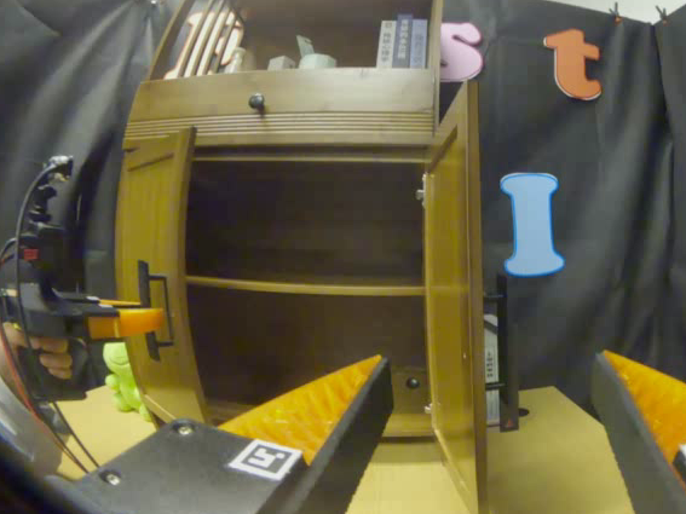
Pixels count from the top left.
1. how far away is the spot at (x=411, y=133) from the camera in this shot
Answer in inches. Just the number.
17.6
2. is the spot at (x=257, y=309) further away than 50 inches from cam
Yes or no?
no
3. What's the depth of the spot at (x=537, y=296) in this frame (inches)? Just the number.
27.9
4. Can you see whether the spot at (x=251, y=56) or the spot at (x=652, y=242) is farther from the camera?
spot at (x=251, y=56)
5. i need the depth for the spot at (x=474, y=48)
Answer in inches. Just the number.
28.2
6. Can you tell how far the spot at (x=315, y=365) is from the camera (inches)? Just the number.
29.3
